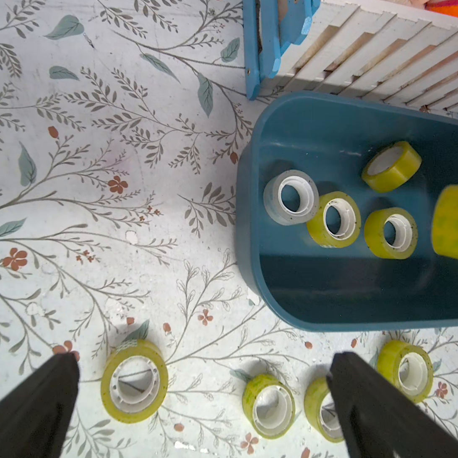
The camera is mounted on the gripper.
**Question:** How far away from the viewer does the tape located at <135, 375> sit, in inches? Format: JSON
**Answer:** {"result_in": 8.7}

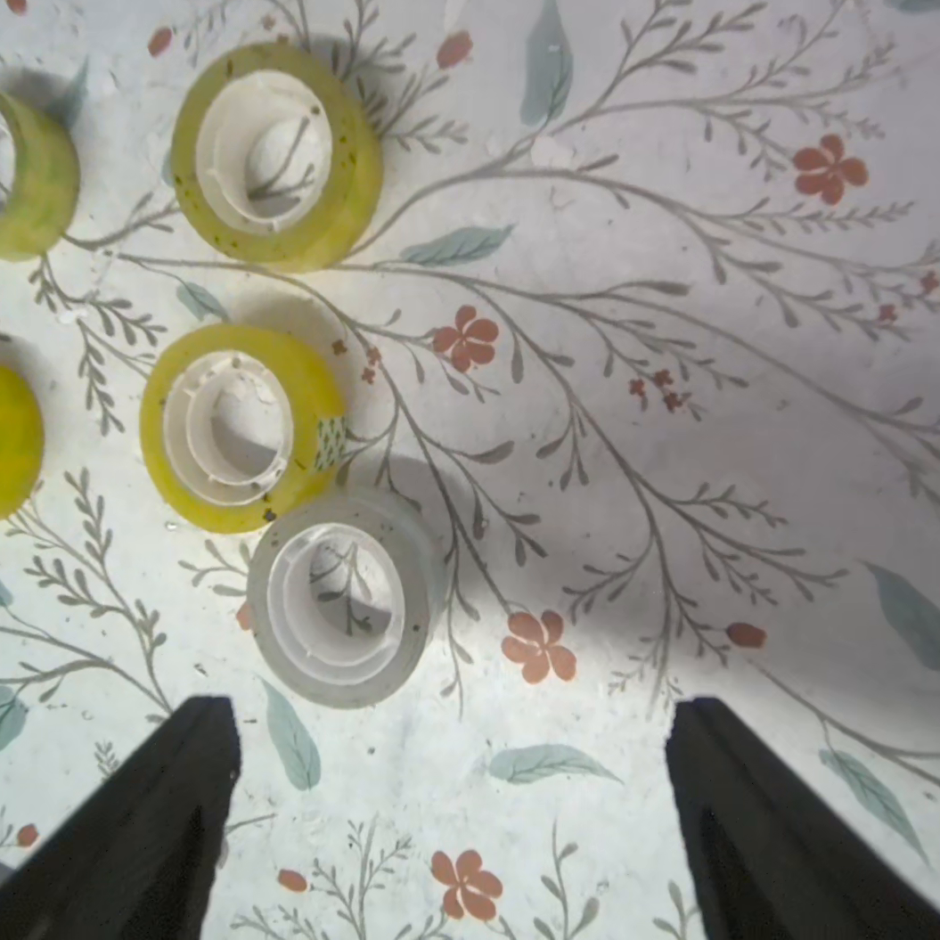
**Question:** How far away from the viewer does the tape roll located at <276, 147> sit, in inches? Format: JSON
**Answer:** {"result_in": 6.3}

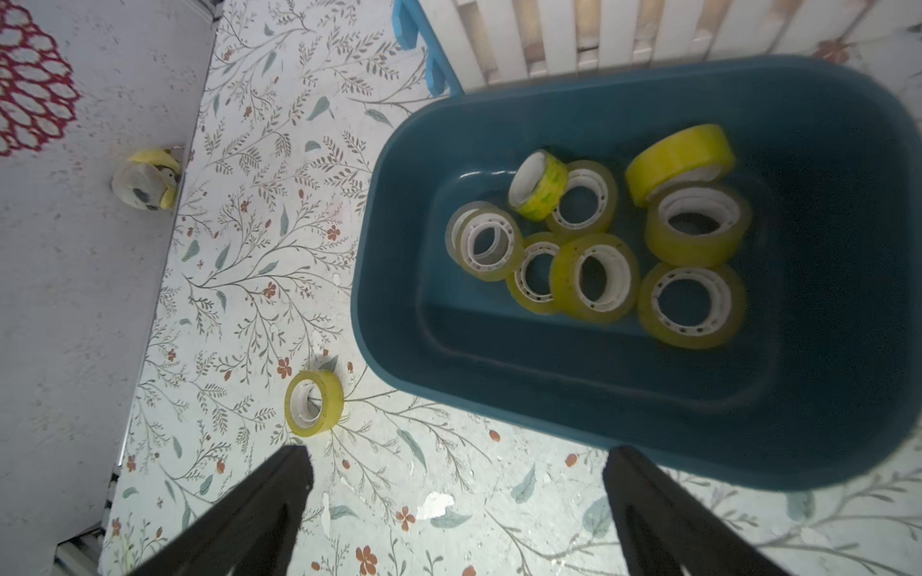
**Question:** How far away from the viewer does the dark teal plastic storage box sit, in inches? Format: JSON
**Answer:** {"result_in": 5.9}

